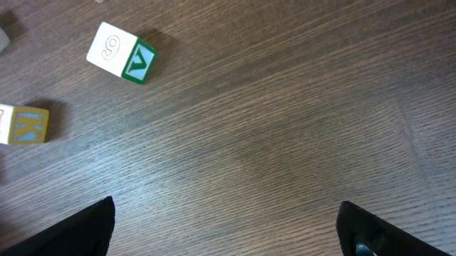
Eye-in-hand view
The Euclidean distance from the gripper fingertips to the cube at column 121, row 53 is 12.4 centimeters.
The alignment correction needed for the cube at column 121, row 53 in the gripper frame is 7.0 centimeters left and 5.2 centimeters up.
